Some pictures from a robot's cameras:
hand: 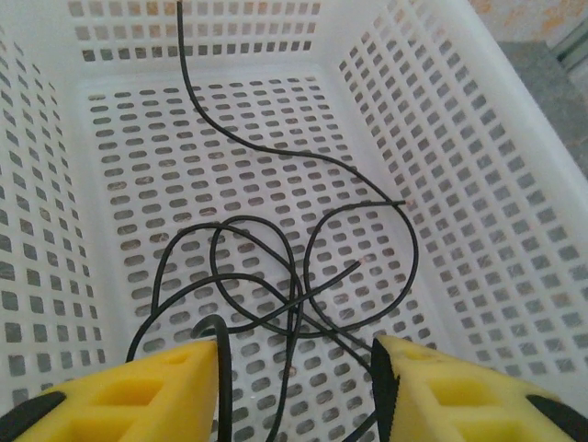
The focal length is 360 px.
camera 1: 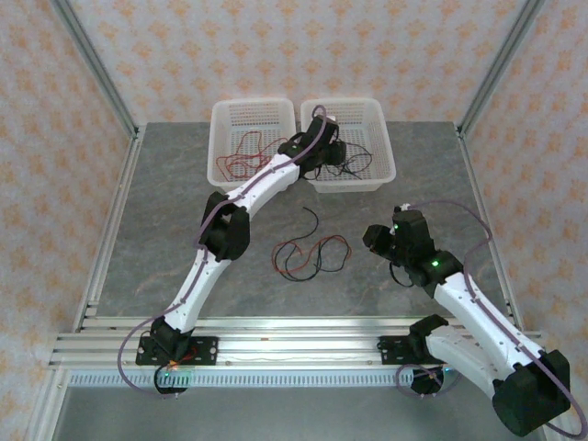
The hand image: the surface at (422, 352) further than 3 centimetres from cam yes
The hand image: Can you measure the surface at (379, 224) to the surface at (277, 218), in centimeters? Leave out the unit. 7.4
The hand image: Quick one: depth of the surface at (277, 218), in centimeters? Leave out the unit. 23.5
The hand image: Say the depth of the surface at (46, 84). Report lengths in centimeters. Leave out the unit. 20.1
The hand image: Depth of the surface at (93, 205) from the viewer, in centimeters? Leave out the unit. 20.3
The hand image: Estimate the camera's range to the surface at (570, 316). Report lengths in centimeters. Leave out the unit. 18.2
